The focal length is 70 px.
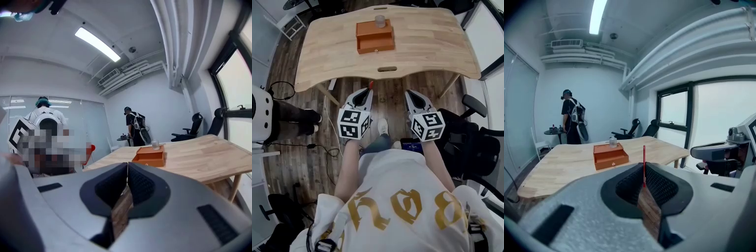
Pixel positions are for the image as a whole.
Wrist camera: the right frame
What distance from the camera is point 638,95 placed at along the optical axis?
2.198 metres

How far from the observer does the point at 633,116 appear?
2302 mm

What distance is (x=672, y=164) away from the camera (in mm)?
1371

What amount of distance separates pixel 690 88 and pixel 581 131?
7.747ft

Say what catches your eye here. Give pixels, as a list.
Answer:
- thin red stick (643,158)

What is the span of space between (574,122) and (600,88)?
54.08 inches

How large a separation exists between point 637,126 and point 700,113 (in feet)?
5.506

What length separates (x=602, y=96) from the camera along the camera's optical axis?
7.406 feet

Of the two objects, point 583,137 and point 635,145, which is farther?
point 583,137

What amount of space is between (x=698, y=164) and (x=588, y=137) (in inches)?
78.88

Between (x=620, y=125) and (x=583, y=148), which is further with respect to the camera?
(x=620, y=125)

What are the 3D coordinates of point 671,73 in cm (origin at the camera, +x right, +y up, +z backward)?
(74.4, 99.3, -106.2)

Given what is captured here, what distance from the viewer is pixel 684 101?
1.188 metres

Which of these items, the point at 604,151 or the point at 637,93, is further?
the point at 637,93

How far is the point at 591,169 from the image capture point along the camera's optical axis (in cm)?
43.6

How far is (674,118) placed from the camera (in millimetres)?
1452

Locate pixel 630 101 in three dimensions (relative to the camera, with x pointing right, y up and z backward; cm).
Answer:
(-0.2, 76.6, -228.0)

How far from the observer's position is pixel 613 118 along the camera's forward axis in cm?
250.1
